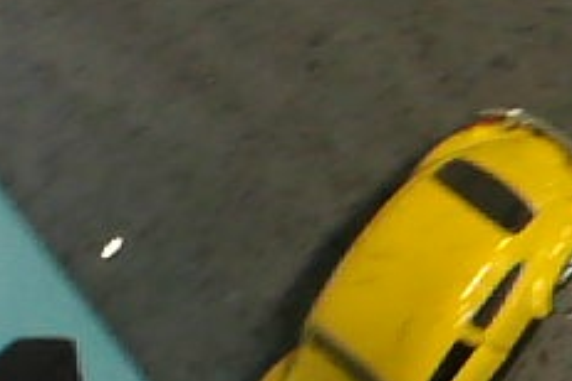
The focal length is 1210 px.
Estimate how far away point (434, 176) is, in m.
0.29
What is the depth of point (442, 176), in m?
0.29
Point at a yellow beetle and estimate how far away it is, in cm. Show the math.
Pixel: (434, 298)
Edge pixels: (335, 270), (492, 377)
Span in pixels = sqrt((492 - 335)^2 + (377 - 270)^2) = 190 px
True span: about 4.7 cm
Depth = focal length * true span / span in pixels = 1210 * 4.7 / 190 = 29.9 cm
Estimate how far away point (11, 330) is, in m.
0.28
